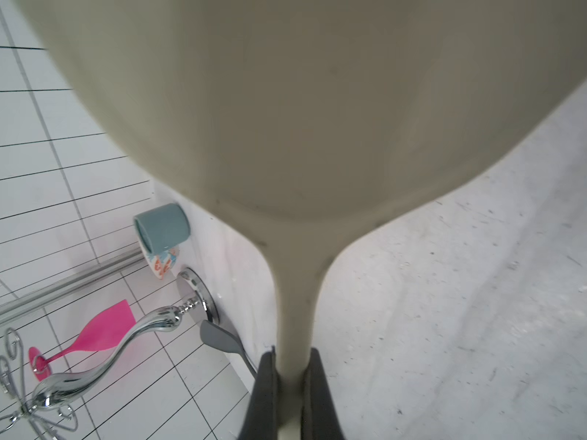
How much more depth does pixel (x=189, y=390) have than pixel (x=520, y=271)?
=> About 456 mm.
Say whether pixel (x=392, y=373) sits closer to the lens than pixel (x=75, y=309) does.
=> Yes.
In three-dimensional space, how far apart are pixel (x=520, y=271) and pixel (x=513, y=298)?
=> About 18 mm.
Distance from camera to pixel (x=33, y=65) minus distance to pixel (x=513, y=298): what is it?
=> About 179 mm.
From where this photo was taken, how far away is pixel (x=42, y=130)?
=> About 381 mm.
